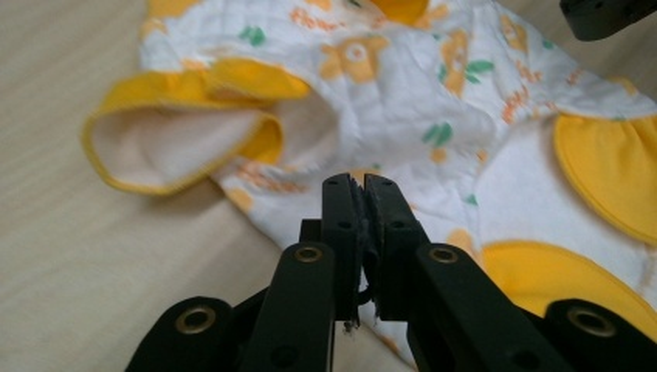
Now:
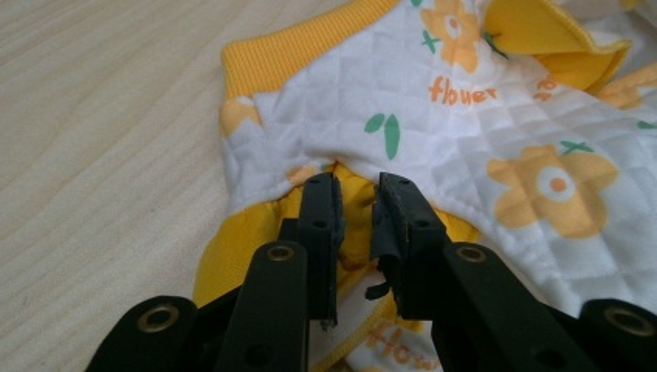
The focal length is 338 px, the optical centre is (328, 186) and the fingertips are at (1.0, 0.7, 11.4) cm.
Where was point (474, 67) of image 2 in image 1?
[329, 8]
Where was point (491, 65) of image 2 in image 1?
[343, 9]
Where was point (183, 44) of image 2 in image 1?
out of view
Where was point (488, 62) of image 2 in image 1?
[340, 6]
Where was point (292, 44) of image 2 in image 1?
out of view
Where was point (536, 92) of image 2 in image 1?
[373, 24]
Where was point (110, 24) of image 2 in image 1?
out of view
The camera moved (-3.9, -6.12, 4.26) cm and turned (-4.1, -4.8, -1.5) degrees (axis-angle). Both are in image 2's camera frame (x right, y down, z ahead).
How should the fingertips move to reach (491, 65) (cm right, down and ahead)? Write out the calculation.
In image 1: (343, 9)
Lens distortion: small
Corrected for the turn = (343, 9) rotated by (4.1, 4.8, 1.5) degrees = (378, -24)
Disparity in x = 378 - 491 = -113 px
Pixels from centre = 378 - 328 = 50 px
Depth = (focal length * move right - pixels from centre * move ahead) / disparity = (338 * (-3.9) - 50 * 4.26) / (-113) = (-1318.2 - 213) / (-113) = -1531.2 / (-113) = 13.6 cm
Right of the camera = (x - centre x) * depth / focal length = (491 - 328) * 13.6 / 338 = 6.6 cm
Down from the camera = (y - centre y) * depth / focal length = (65 - 186) * 13.6 / 338 = -4.9 cm
Offset = (right, down, depth) - fingertips = (6.6, -4.9, 13.6) - (1.0, 0.7, 11.4) = (5.6, -5.6, 2.2) cm
Between the fingers? no
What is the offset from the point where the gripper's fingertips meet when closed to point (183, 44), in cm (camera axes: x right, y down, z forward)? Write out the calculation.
In image 1: out of view, so can't triangulate
Estimated depth ≈ 13.9 cm
Right of the camera = (x - centre x) * depth / focal length = (183 - 328) * 13.9 / 338 = -6.0 cm
Down from the camera = (y - centre y) * depth / focal length = (44 - 186) * 13.9 / 338 = -5.8 cm
Offset = (right, down, depth) - fingertips = (-6.0, -5.8, 13.9) - (1.0, 0.7, 11.4) = (-7.0, -6.5, 2.5) cm
Between the fingers? no
